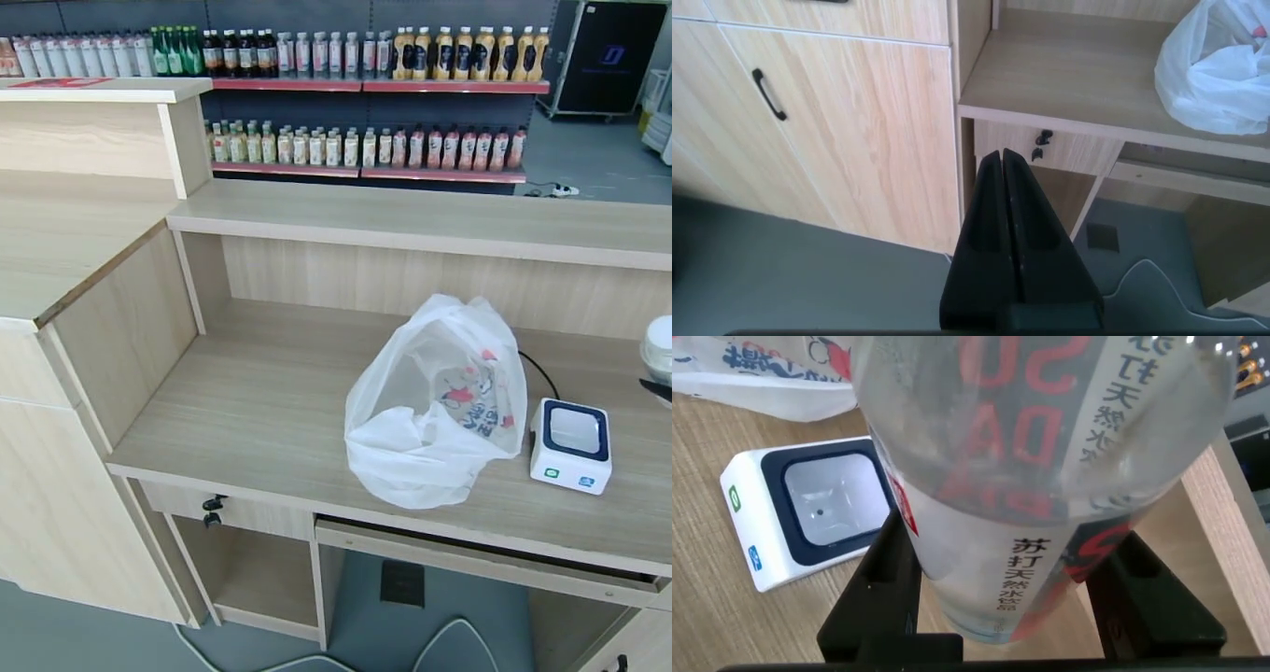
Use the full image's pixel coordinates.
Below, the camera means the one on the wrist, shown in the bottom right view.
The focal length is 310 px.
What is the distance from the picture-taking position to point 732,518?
23.6 cm

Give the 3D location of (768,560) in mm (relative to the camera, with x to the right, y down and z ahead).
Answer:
(-143, 41, 214)

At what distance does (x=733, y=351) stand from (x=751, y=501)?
16.4 cm

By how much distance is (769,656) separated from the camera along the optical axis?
217 millimetres

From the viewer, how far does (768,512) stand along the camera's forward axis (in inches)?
8.39

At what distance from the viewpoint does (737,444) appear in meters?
0.253

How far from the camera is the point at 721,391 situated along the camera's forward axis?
189mm

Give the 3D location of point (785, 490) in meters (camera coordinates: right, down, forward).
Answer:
(-0.136, -0.009, 0.223)

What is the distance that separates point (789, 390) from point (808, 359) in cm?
13.3

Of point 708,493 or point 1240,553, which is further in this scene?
point 708,493

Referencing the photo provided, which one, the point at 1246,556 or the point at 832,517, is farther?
the point at 832,517

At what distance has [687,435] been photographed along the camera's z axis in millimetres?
234

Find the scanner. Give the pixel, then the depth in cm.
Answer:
[812, 508], 23.4 cm

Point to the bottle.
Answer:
[1036, 476]

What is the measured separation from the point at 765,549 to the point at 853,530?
0.061 metres

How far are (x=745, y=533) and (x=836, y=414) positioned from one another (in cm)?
14.0

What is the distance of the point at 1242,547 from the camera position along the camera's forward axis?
16.5cm

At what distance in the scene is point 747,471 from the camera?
0.212 meters
